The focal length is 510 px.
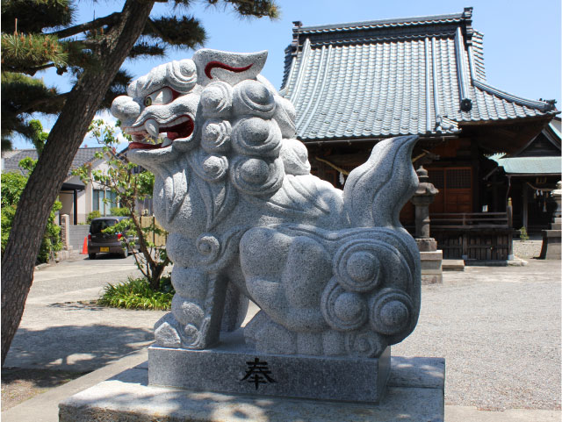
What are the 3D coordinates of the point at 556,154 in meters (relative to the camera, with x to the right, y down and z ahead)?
(11.29, -2.31, 20.81)

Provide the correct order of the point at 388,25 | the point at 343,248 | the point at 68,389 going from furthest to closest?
the point at 388,25 > the point at 68,389 > the point at 343,248

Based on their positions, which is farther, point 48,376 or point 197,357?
point 48,376

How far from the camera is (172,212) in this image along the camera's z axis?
286cm

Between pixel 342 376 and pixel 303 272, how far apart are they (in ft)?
1.89

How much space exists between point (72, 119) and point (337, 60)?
11862mm

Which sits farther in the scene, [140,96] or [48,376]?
[48,376]

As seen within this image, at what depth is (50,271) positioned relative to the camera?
1383cm

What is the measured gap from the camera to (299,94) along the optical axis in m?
14.1

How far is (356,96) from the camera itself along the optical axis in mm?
13406

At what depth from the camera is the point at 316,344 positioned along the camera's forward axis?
2719 mm

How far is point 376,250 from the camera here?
262 cm

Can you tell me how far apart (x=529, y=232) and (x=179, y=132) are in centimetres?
2156

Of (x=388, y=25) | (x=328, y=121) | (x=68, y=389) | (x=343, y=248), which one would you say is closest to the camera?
(x=343, y=248)

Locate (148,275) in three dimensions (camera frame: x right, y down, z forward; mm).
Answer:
(-2204, 1083, 8461)

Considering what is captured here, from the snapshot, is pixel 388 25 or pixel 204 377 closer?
pixel 204 377

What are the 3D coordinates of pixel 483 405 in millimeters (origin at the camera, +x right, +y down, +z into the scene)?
(1506, 1450, 3775)

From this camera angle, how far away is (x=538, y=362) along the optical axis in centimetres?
485

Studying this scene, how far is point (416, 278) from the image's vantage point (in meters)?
2.72

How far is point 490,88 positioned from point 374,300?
1158cm

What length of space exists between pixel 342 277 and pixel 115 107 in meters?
1.63

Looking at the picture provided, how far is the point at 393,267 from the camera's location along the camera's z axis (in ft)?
8.59

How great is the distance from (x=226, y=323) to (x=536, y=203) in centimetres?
2197
